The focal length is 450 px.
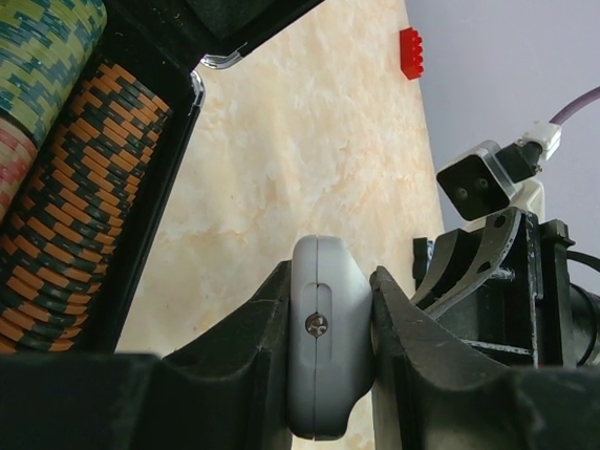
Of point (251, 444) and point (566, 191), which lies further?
point (566, 191)

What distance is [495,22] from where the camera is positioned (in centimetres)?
66.0

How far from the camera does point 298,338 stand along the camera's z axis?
0.339 ft

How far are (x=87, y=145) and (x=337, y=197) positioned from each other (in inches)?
10.65

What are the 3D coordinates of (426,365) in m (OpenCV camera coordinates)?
(0.021, 0.023, 0.073)

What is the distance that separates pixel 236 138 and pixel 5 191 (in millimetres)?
179

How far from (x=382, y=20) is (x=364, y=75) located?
122mm

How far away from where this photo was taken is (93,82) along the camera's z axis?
0.20 meters

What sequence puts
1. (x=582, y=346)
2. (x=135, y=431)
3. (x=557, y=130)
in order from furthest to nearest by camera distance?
(x=557, y=130), (x=582, y=346), (x=135, y=431)

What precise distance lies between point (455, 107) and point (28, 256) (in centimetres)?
68.4

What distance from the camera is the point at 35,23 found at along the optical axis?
0.533 feet

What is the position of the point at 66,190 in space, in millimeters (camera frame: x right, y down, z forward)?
(-86, -13, 174)

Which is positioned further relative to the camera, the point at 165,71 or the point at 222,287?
the point at 222,287

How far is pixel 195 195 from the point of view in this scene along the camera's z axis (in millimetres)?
280

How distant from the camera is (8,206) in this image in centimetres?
16.0

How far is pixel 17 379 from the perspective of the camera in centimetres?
3.5

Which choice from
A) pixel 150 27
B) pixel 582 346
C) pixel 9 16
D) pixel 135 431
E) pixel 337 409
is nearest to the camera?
pixel 135 431

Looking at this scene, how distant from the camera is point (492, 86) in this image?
679 millimetres

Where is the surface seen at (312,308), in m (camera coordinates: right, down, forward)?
(0.003, 0.019, 0.106)

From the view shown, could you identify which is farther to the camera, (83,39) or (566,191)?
(566,191)

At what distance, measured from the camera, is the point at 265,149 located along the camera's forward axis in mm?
344

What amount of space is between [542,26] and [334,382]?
70.9 centimetres

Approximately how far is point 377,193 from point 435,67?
0.34 m
